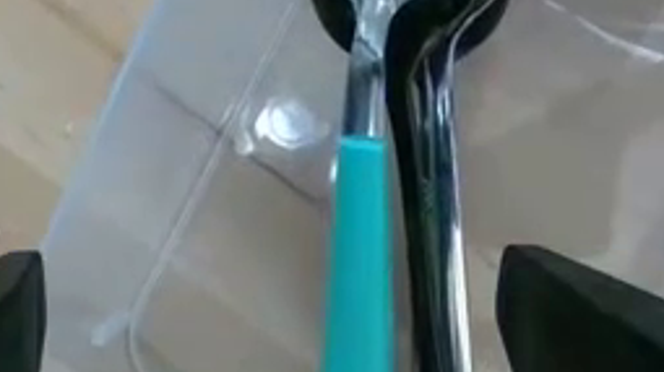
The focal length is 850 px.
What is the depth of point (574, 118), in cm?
21.6
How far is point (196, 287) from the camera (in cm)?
24.0
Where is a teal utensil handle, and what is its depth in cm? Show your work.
Location: (358, 362)
Endpoints: (326, 330), (394, 335)
Size in the image = √((394 − 326)² + (335 − 330)²) = 68 px
Physical size ≈ 1.6 cm
Depth = focal length × physical size ÷ size in the image = 850 × 1.6 ÷ 68 = 20.0 cm
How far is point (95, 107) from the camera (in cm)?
24.3
